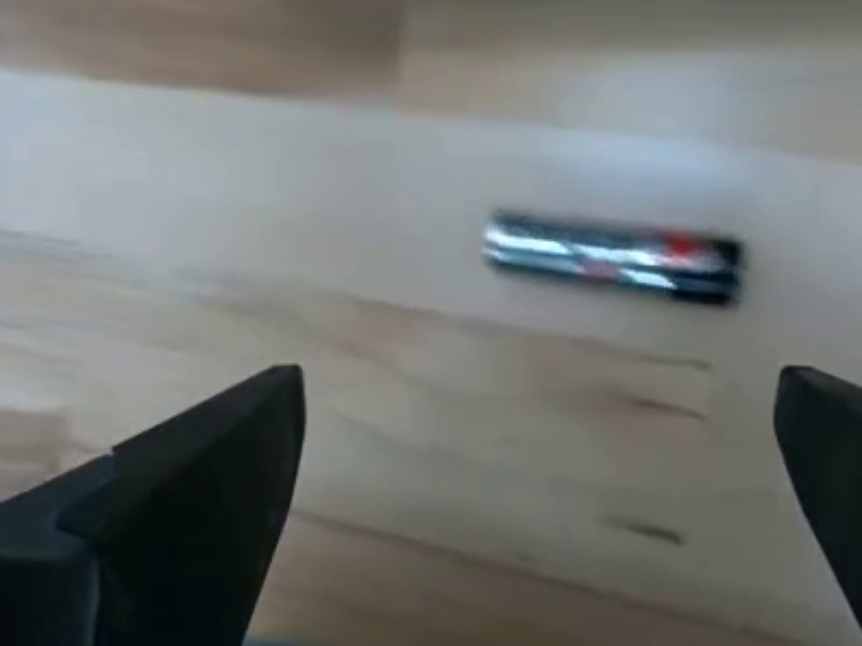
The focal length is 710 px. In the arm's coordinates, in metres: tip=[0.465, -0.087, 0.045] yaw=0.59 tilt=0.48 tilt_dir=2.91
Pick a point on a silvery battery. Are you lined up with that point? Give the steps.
Silvery battery: at (612, 257)
Spot straight below the gripper: (590, 362)
Offset right in the picture ≈ 0.005 m
Offset up in the picture ≈ 0.023 m
Picture right, in the arm's axes = (cos(yaw), sin(yaw)) = (cos(0.59), sin(0.59)) = (0.831, 0.556)
Picture up, in the arm's axes = (-sin(yaw), cos(yaw)) = (-0.556, 0.831)
Move = offset right × picture right + offset up × picture up = 0.005 × (0.831, 0.556) + 0.023 × (-0.556, 0.831) = (-0.009, 0.022) m
New position = tip + move = (0.465, -0.087) + (-0.009, 0.022) = (0.456, -0.065) m
Distance to move = √((-0.009)² + 0.022²) = 0.024 m
Lined up (within 0.02 m)? 0.024 ≥ 0.02, so no
